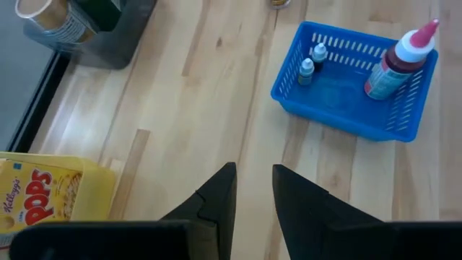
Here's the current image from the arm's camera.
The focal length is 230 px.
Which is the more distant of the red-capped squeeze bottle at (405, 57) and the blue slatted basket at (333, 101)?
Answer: That's the blue slatted basket.
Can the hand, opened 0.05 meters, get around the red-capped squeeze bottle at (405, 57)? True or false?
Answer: True.
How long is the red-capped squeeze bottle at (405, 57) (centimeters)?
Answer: close to 10.4 centimeters
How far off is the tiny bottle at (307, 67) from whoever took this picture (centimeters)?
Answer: Its depth is about 28.7 centimeters.
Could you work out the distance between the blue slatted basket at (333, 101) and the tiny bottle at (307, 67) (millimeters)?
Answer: Looks like 63 millimeters.
